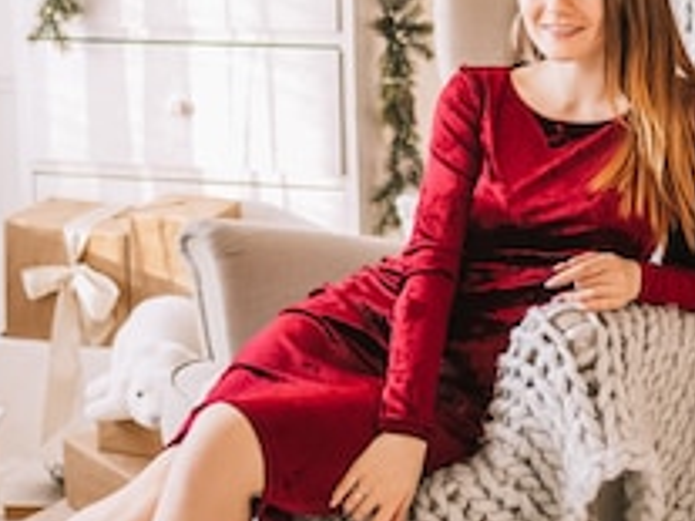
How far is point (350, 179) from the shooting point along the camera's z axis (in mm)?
3854

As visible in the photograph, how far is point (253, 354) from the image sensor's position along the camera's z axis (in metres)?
2.84

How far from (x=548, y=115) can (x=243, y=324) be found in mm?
544

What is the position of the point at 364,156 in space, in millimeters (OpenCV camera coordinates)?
(31, -185, 3873)

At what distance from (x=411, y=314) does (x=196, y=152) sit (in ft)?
4.19

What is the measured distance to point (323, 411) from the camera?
8.83 ft

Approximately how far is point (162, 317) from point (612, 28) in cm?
93

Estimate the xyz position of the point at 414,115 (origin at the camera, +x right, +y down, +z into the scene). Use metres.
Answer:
(0.12, -0.26, 3.96)

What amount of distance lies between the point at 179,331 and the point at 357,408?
0.69 m

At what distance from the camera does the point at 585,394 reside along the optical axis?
105 inches

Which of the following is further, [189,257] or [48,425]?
[48,425]

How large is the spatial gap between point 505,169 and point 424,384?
13.1 inches

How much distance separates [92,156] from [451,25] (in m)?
1.00

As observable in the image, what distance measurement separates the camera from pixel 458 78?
2.89m

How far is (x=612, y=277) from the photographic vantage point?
2.76 meters

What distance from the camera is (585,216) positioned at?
9.30 feet

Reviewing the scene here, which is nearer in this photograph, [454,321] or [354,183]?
[454,321]

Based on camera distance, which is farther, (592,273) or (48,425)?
(48,425)

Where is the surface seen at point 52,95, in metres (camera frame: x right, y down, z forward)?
(-0.54, -0.30, 4.07)

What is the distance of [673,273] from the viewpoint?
284 cm

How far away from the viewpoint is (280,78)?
3.88 meters
